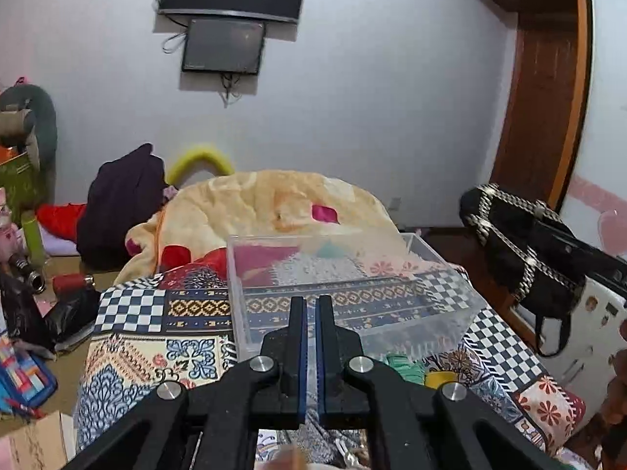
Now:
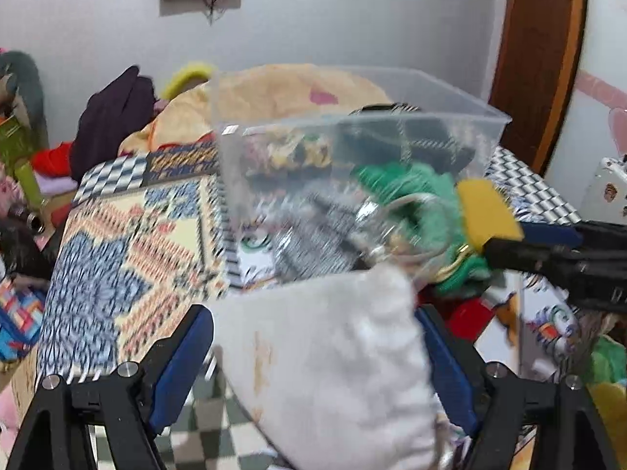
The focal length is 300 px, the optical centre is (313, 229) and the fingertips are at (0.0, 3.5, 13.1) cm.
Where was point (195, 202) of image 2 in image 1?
[211, 364]
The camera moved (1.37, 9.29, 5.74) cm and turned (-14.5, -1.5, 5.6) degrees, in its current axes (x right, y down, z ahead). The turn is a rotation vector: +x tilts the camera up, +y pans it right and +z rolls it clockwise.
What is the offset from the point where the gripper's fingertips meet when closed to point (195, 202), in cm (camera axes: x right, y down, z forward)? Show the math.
In image 1: (211, 364)
Lens distortion: too large to triangulate
Depth by eye: about 23.1 cm
Right of the camera: about -9.6 cm
Down from the camera: about -2.2 cm
From the fingertips = (right, down, depth) - fingertips = (-9.6, -2.2, 23.1) - (0.0, 3.5, 13.1) = (-9.6, -5.7, 10.0) cm
Between the fingers? no
